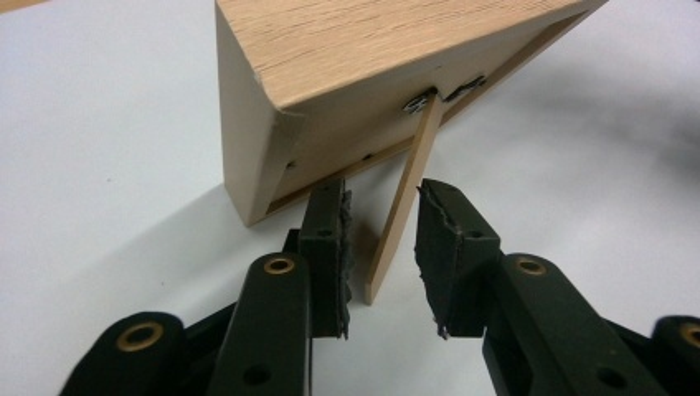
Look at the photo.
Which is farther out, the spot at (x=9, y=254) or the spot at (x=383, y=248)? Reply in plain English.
The spot at (x=9, y=254) is more distant.
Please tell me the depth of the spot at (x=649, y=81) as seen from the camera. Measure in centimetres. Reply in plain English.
Roughly 27.4cm from the viewpoint.
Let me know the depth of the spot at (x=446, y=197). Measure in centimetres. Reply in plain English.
Roughly 9.3cm from the viewpoint.
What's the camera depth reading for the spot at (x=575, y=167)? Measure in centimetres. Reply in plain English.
That's 21.5cm.
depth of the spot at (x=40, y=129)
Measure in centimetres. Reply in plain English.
Around 19.6cm.
